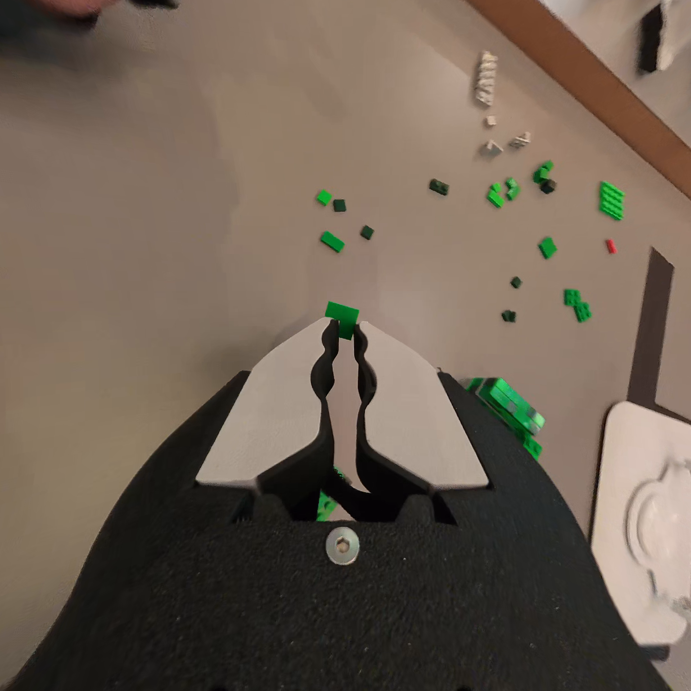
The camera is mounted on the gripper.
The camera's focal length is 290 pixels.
What distance separates the spot at column 136, row 162 from the camera, in centimetres? Answer: 16.9 cm
What distance separates the spot at column 188, row 64 from the camera, in centimetres? Answer: 18.1 cm
What distance separates the spot at column 426, row 66 from the camera, in centimetres? Answer: 24.1 cm
What distance separates the spot at column 36, row 320 from the camera, in centimetres? Answer: 15.1 cm
What distance separates the spot at column 256, row 228 from the camera, in centimetres? Answer: 19.0 cm
What distance separates the spot at column 510, row 454 from the camera, in centimetres? Answer: 7.0 cm
Roughly how far is the spot at column 426, row 66 from the spot at column 510, row 454 in the actual scene, in centimetres? Answer: 31.2 cm
Q: distance between the spot at column 136, row 162 and the spot at column 36, row 320, in centimetres? Answer: 10.3 cm
